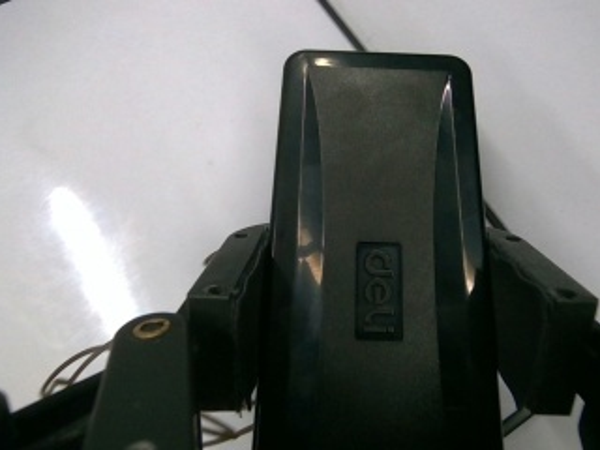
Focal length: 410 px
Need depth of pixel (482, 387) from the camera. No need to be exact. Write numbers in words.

seven centimetres

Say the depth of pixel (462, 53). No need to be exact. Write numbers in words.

fourteen centimetres

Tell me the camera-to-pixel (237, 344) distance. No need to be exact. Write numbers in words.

seven centimetres

